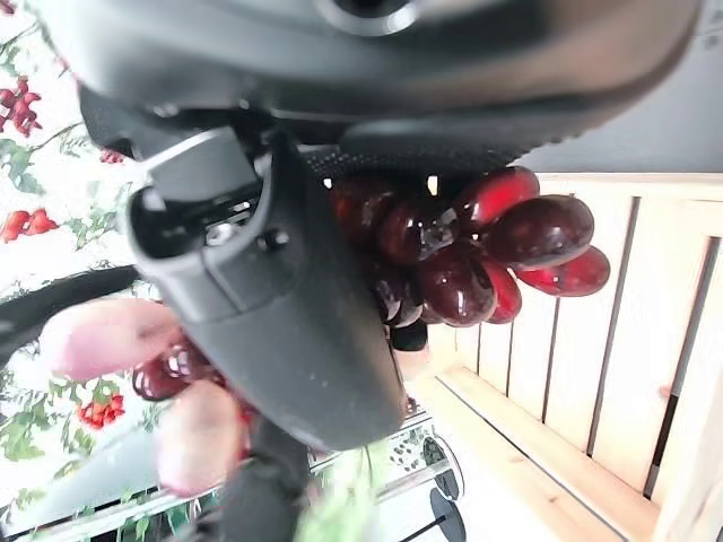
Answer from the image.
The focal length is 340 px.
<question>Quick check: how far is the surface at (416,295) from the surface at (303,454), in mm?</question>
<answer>I'd say 115 millimeters.</answer>
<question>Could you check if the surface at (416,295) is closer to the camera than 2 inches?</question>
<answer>No</answer>
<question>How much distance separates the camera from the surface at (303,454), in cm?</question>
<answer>I'd estimate 16.7 centimeters.</answer>
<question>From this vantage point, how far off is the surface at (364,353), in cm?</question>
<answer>About 7.0 centimeters from the camera.</answer>
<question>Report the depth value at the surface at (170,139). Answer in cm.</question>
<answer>Estimated at 5.0 centimeters.</answer>
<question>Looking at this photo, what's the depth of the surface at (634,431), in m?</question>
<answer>About 0.352 meters.</answer>
